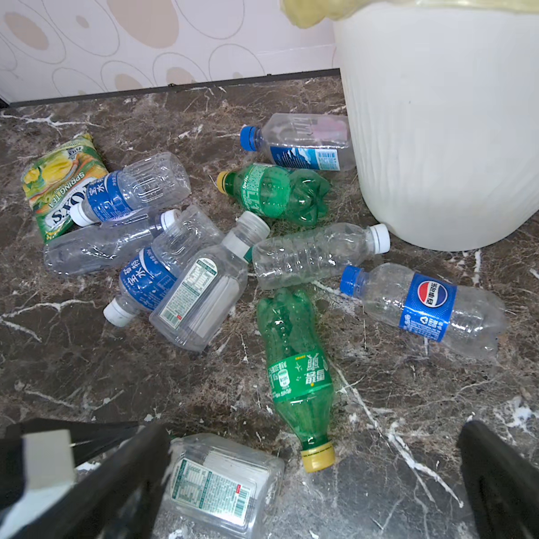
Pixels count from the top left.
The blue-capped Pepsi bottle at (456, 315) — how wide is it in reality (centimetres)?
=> 5.4 cm
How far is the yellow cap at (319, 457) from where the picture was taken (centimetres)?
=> 27.0 cm
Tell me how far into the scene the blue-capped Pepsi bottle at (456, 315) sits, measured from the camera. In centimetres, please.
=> 27.4 cm
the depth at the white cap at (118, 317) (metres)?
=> 0.357 m
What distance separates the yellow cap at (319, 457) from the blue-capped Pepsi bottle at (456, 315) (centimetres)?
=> 17.2 cm
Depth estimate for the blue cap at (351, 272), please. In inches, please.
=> 12.8 in
